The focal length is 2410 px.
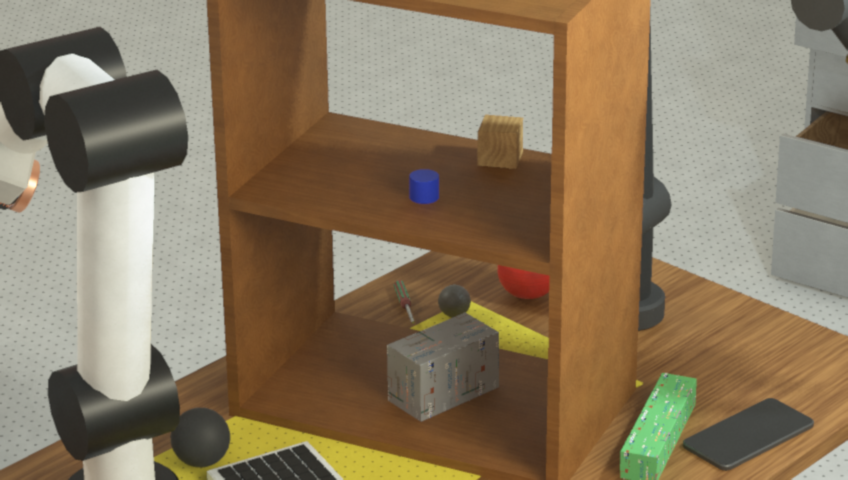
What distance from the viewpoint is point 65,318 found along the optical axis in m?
4.622

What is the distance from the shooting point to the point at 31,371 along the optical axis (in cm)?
444.8

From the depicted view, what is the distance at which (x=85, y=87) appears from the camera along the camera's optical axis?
2.423 m

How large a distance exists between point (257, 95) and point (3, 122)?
297mm

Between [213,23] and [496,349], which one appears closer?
[213,23]

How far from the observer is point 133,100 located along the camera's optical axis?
2414 mm

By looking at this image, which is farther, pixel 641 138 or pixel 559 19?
pixel 641 138

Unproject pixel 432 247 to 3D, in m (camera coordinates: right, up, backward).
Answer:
(0.009, -0.008, -2.681)

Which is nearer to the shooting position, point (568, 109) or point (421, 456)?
point (568, 109)

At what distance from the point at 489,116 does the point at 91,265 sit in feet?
1.876

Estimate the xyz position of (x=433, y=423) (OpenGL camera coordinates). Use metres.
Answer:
(0.011, -0.219, -2.870)

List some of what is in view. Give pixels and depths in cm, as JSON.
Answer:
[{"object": "ball", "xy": [200, 437], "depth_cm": 277.2}, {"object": "cylinder", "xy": [424, 186], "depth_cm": 274.2}]

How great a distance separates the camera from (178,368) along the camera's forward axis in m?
4.452

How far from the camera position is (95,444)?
102.77 inches

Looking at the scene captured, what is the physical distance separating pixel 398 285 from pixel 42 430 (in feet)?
4.266

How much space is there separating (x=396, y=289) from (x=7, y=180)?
0.647 metres

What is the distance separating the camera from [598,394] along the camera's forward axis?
282.7cm

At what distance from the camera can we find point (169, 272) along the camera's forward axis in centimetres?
478.2
